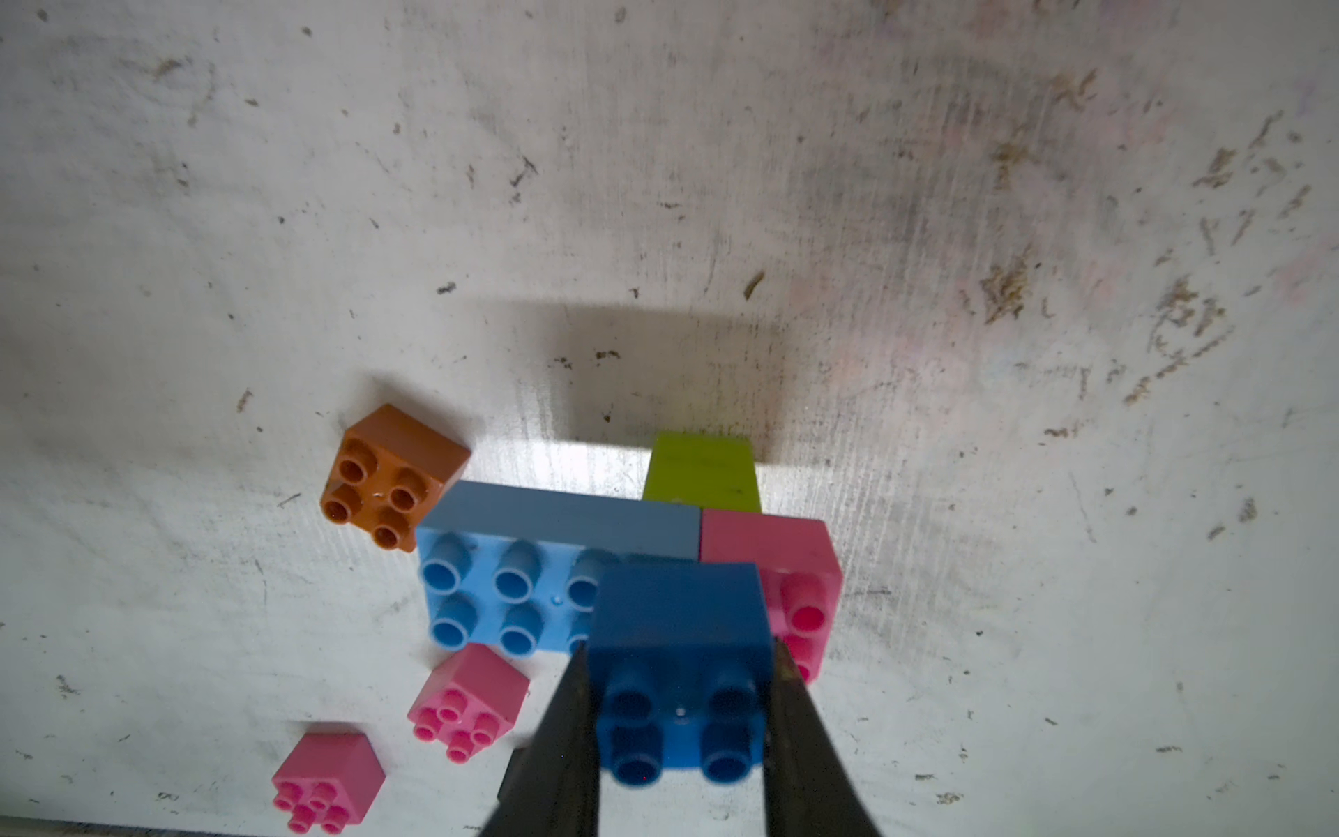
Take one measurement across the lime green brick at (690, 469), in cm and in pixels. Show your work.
True size ≈ 3.2 cm
Opposite edges: (649, 466), (756, 475)
Size in pixels = √((756 - 649)² + (475 - 466)²) = 107 px
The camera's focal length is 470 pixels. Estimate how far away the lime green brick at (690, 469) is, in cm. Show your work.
Distance = focal length × true size / size in pixels = 470 × 3.2 / 107 = 14.1 cm
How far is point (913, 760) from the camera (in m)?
0.212
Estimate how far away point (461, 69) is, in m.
0.122
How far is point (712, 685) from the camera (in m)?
0.077
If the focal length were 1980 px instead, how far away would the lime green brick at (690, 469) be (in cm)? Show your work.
Distance = focal length × true size / size in pixels = 1980 × 3.2 / 107 = 59.2 cm
